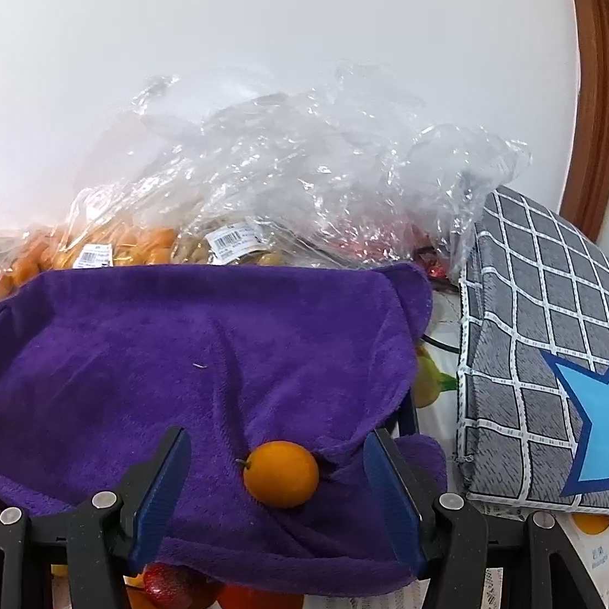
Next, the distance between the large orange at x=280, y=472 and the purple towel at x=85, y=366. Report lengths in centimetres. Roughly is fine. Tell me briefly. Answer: Around 17 cm, point to point.
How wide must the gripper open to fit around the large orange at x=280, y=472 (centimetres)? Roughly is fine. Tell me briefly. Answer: About 3 cm across.
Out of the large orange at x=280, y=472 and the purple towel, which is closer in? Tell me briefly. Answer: The large orange, I think.
